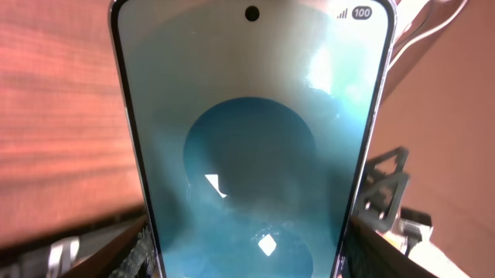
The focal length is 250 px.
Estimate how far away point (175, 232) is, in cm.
8.5
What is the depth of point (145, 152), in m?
0.075
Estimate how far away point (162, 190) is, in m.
0.079
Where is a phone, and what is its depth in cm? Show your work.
Pixel: (251, 73)
Endpoints: (132, 139), (369, 139)
Span in pixels = 369 - 132 = 237 px
Real span: about 7.0 cm
Distance = focal length * real span / span in pixels = 250 * 7.0 / 237 = 7.4 cm
